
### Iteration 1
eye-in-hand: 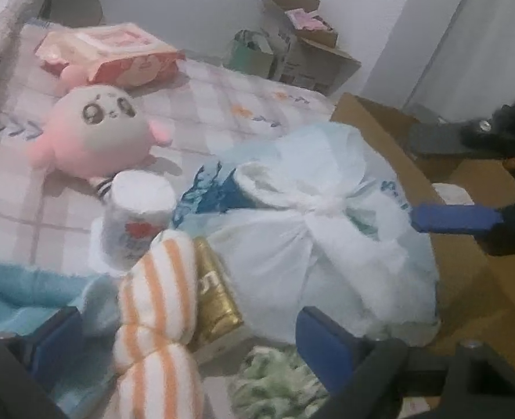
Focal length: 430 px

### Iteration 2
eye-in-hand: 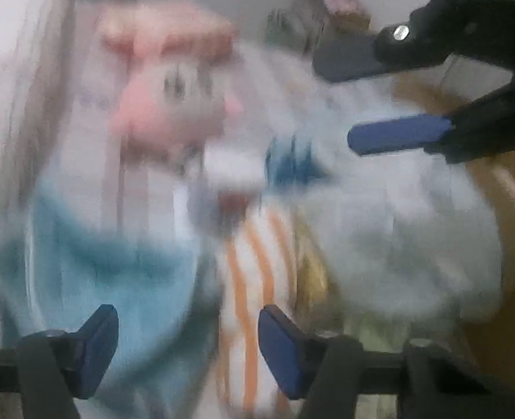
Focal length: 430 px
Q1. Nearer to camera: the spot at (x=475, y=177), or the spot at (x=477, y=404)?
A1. The spot at (x=477, y=404).

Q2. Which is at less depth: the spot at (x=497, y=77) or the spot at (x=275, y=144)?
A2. The spot at (x=275, y=144).

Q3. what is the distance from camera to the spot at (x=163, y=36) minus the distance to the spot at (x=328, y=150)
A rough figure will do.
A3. 11 centimetres.

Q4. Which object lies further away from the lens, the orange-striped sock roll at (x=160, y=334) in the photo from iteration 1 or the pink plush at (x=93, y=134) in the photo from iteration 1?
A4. The pink plush.

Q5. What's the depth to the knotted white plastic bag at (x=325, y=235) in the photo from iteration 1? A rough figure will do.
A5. 30 centimetres.

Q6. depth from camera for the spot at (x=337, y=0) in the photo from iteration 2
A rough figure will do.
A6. 180 centimetres.

